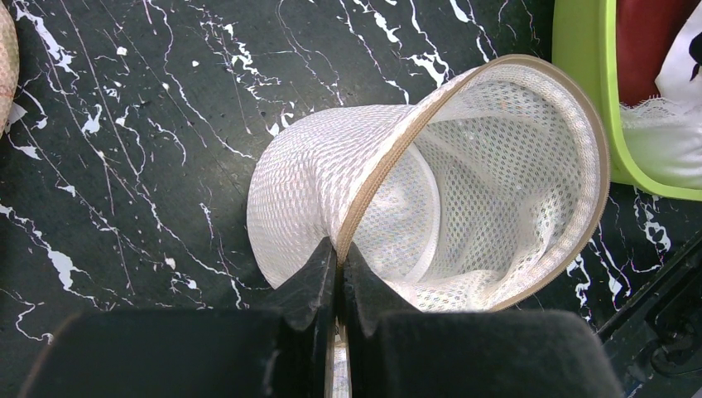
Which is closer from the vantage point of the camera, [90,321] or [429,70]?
[90,321]

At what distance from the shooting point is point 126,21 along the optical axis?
248 millimetres

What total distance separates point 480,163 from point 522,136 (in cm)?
3.5

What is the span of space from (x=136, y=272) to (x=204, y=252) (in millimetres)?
48

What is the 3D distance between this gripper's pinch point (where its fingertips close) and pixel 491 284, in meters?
0.100

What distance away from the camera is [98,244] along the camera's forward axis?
247 mm

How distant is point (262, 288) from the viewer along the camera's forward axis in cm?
27.5

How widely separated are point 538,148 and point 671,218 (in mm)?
316

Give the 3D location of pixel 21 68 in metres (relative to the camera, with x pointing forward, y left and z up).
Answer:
(0.233, 0.213, 0.088)

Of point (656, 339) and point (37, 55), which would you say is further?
point (656, 339)

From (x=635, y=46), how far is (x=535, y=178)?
0.606 feet

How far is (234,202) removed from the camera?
0.269 m

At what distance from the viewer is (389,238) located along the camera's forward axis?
273 millimetres

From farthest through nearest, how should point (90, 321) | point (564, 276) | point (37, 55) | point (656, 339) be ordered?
point (656, 339), point (564, 276), point (37, 55), point (90, 321)

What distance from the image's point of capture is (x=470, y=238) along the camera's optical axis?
0.239m

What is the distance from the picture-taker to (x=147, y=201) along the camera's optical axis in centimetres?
25.4

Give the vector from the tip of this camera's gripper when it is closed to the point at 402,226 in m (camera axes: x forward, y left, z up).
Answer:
(0.123, -0.046, 0.000)

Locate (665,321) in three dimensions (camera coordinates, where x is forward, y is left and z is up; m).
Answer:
(0.378, -0.342, -0.127)

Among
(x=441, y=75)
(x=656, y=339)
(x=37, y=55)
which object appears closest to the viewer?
(x=37, y=55)

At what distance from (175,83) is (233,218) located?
0.106 m

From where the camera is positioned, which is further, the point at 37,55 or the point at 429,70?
the point at 429,70

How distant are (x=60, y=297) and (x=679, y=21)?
0.504 m

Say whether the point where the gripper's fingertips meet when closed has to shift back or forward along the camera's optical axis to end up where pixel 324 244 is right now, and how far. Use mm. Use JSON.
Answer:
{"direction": "back", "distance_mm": 19}

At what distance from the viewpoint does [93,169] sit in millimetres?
245

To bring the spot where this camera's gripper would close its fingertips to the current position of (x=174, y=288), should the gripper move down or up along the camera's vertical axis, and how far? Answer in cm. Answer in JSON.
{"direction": "down", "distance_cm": 4.4}

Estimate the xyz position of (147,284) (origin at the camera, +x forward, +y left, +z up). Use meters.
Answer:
(0.255, 0.142, -0.059)

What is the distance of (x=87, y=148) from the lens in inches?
9.60
